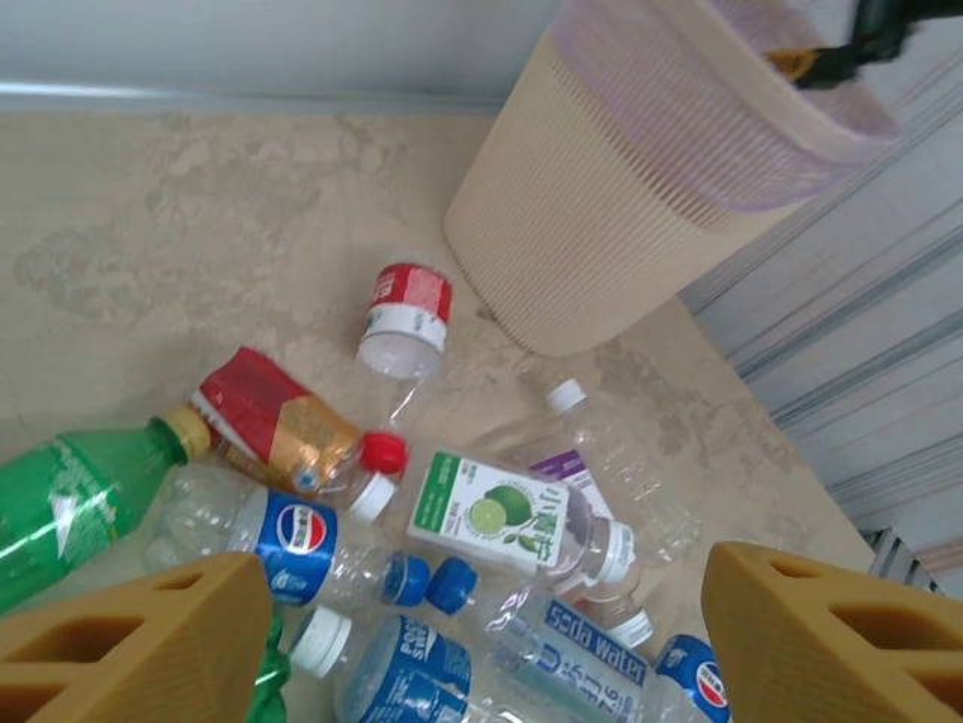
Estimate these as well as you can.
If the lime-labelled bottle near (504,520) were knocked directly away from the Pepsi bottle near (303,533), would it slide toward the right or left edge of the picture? right
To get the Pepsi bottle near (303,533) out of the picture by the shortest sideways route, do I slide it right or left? left
